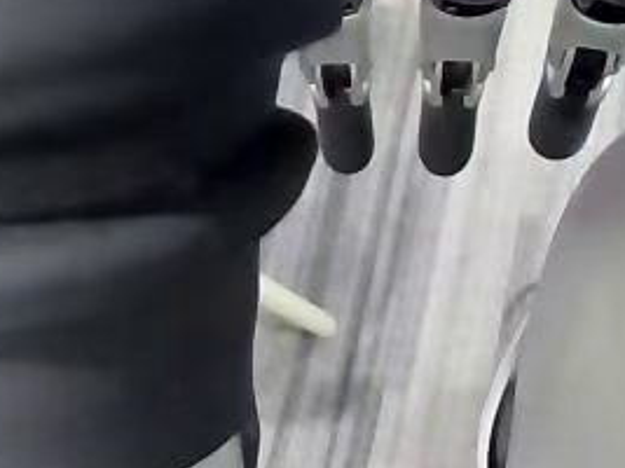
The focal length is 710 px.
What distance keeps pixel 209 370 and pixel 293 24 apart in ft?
0.10

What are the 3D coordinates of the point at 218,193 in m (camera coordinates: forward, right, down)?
(0.058, -0.007, -0.003)

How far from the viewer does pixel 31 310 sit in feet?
0.18

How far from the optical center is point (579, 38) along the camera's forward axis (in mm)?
128

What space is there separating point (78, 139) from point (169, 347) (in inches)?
0.74

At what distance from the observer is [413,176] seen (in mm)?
700

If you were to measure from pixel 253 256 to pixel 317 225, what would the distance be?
68.5 cm

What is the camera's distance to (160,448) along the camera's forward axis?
64 mm

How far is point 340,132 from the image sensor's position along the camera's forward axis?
167 millimetres

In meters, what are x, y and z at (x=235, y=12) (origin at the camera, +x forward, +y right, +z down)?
(0.051, -0.005, -0.015)

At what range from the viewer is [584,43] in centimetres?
12.9

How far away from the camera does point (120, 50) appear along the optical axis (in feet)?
0.16

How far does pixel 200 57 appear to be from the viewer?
51mm

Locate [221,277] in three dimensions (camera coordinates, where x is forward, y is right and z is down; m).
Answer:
(0.061, -0.007, 0.004)

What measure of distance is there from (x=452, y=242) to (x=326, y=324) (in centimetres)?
15.3

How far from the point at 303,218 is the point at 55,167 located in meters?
0.71

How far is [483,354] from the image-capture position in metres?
0.62
